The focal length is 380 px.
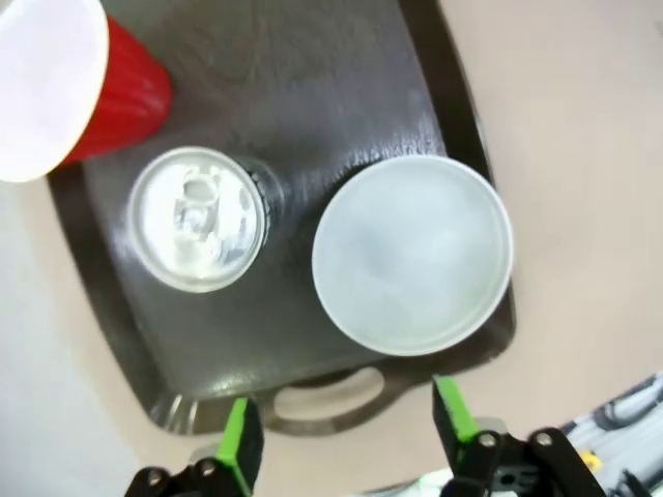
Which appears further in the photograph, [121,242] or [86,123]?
[121,242]

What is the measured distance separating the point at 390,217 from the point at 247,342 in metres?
0.134

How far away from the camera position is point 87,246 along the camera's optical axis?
233mm

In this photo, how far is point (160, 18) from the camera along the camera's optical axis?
7.82 inches

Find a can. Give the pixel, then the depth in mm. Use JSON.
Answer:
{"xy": [197, 233], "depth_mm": 138}

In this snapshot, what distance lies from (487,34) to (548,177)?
0.118m

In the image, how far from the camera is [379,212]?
0.235 m

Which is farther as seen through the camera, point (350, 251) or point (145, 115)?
point (350, 251)

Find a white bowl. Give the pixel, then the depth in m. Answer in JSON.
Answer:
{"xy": [412, 253], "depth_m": 0.243}

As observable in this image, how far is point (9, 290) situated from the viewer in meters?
0.248

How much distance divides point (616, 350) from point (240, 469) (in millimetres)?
409

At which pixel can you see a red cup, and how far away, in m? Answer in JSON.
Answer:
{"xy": [62, 88], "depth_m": 0.109}

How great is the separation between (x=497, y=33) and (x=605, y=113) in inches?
4.91

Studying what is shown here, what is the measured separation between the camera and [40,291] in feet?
0.817

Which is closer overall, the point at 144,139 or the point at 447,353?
the point at 144,139

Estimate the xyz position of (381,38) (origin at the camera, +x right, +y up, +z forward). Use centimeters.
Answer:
(3.7, 13.9, 21.1)

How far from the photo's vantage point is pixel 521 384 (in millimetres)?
304

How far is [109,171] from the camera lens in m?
0.226

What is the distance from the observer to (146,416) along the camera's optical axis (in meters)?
0.283

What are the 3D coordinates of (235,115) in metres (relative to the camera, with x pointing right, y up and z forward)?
(-0.055, 0.089, 0.221)
